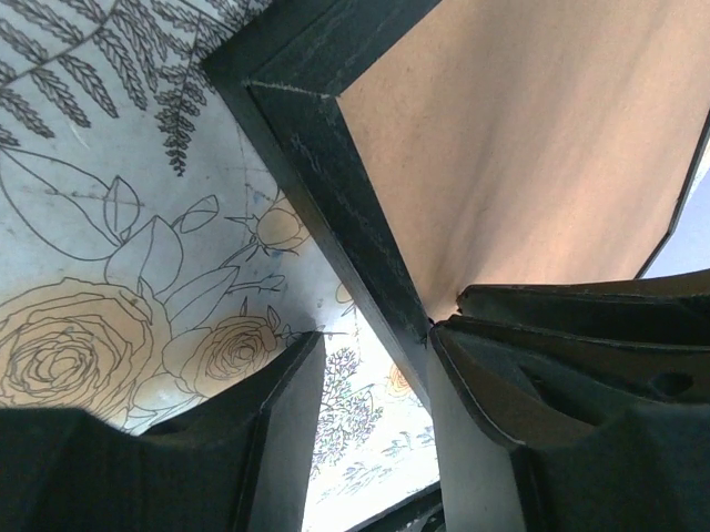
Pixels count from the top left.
**What distance lies between the plain brown fibreboard backing board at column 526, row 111 and the tips of the gripper? I need it in centimetres.**
8.9 cm

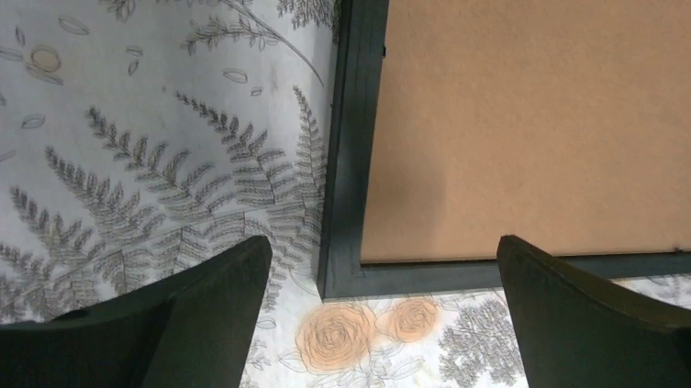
**What distance lies between the plain brown fibreboard backing board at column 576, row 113 and the tips of the gripper? I need it in centimetres.**
12.7 cm

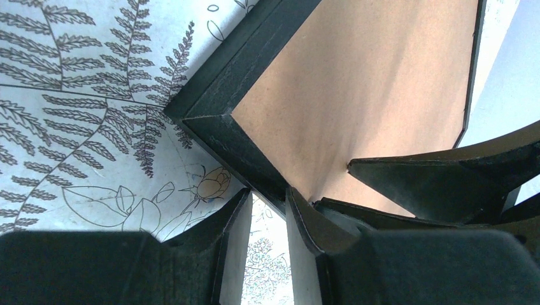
**What distance lies between the plain brown fibreboard backing board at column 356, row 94 and the tips of the gripper? I need it in centimetres.**
9.1 cm

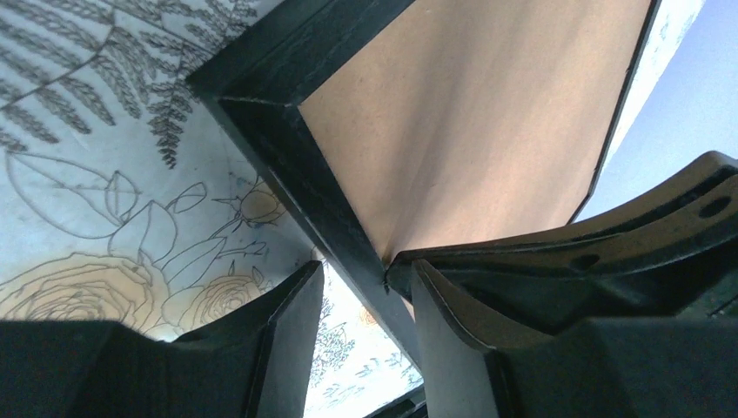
**What distance lies between the plain brown fibreboard backing board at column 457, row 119 and the tips of the gripper? I need it in centimetres.**
7.4 cm

